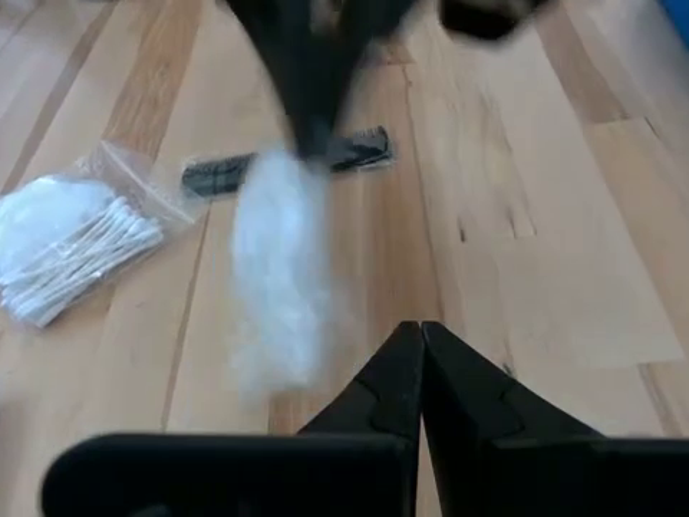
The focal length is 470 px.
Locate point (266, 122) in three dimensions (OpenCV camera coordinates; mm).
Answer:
(-50, -88, 307)

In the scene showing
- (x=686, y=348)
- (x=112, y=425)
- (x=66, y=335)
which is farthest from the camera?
(x=66, y=335)

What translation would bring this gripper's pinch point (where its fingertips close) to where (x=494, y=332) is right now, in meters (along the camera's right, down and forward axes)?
(0.047, 0.013, 0.091)

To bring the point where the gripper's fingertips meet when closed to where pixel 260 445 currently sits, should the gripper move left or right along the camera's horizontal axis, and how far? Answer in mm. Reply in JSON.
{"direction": "left", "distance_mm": 24}

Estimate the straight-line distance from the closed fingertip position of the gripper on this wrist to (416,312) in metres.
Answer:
0.104

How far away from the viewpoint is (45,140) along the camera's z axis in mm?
331

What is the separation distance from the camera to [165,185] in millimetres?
284

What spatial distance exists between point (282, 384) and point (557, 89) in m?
0.243

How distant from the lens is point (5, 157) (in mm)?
326

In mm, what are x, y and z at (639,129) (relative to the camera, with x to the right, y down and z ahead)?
(170, -74, 256)

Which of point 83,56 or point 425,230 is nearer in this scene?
point 425,230

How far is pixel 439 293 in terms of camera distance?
0.702ft

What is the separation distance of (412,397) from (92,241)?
0.768 feet

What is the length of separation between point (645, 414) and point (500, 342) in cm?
6.0

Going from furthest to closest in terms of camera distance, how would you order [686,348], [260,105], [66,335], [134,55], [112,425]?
[134,55], [260,105], [66,335], [112,425], [686,348]

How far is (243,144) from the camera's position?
0.298 metres

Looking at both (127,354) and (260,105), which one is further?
(260,105)

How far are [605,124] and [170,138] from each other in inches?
10.68

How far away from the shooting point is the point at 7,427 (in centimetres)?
21.0

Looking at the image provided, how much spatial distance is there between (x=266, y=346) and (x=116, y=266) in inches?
3.82

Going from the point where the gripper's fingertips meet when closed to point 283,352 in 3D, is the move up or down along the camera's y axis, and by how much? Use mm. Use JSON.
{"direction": "down", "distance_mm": 23}

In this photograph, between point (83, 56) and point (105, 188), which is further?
point (83, 56)

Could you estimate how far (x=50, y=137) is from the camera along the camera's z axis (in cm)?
33.2

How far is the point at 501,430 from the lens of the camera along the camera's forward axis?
58 millimetres

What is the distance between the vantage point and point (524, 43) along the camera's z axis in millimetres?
318

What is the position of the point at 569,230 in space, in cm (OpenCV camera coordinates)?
(11.1, -1.4, 22.3)

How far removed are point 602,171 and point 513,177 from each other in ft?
0.156
